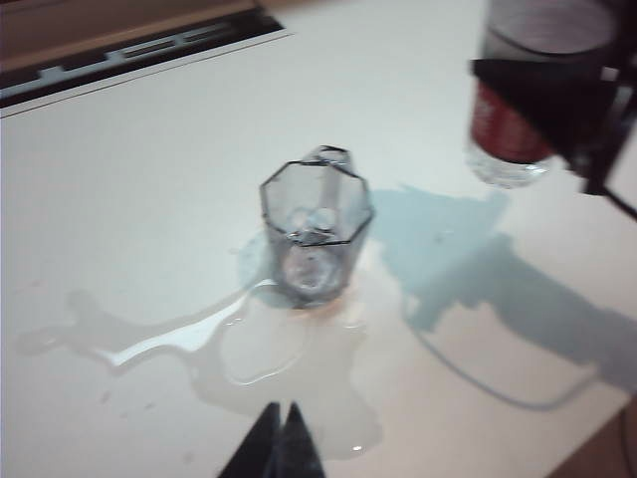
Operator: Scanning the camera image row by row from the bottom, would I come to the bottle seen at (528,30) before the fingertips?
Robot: No.
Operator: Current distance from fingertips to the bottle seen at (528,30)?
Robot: 24.5 cm away.
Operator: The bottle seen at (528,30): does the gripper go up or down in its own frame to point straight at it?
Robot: Move up.
